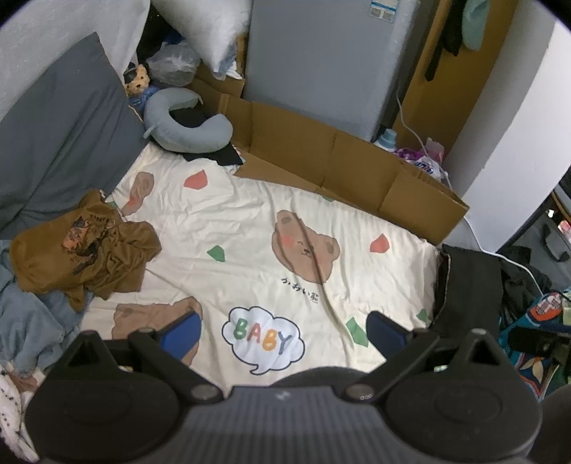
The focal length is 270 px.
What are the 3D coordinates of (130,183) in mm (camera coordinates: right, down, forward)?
(-455, -201, 676)

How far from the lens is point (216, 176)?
75.1cm

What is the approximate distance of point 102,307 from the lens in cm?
51.1

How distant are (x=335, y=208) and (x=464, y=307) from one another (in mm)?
475

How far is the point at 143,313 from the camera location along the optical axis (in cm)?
52.8

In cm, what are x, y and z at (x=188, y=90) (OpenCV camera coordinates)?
(-32.4, -55.2, 74.4)

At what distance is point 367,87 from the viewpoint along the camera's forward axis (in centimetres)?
60.4

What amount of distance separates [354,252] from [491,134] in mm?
532

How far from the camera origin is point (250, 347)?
52.8 centimetres

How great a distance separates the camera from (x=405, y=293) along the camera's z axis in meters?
0.65

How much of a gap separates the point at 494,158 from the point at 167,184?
901 mm

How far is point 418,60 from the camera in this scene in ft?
2.08

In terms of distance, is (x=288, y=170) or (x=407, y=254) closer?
(x=407, y=254)

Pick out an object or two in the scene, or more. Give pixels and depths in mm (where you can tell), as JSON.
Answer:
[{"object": "grey pillow", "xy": [61, 143]}, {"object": "dark graphic", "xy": [84, 250], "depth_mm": 511}, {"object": "flattened brown cardboard panel", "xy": [339, 161], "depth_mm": 763}, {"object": "rumpled pale-blue garment", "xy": [25, 318]}]

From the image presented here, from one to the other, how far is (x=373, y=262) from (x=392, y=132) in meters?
0.41

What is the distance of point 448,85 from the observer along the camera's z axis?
2.072 feet

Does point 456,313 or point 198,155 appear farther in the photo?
point 198,155

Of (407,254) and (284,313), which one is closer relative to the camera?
(284,313)
